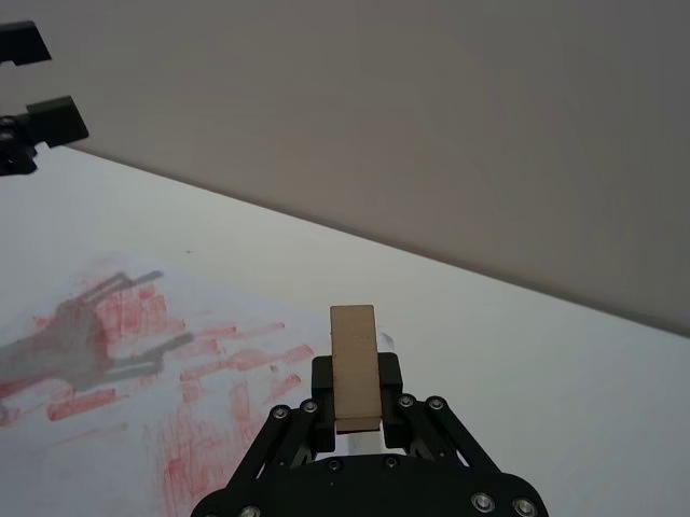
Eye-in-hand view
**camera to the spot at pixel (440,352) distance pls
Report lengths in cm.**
The spot at pixel (440,352) sits about 31.7 centimeters away.

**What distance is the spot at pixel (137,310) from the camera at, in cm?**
Estimated at 33.1 centimeters.

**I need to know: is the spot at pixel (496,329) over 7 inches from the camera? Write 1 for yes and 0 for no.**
1

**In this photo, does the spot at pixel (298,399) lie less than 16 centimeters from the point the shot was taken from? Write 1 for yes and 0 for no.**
0

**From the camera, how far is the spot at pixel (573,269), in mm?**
Estimated at 372 millimeters.

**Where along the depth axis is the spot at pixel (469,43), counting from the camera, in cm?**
I'd estimate 29.4 centimeters.

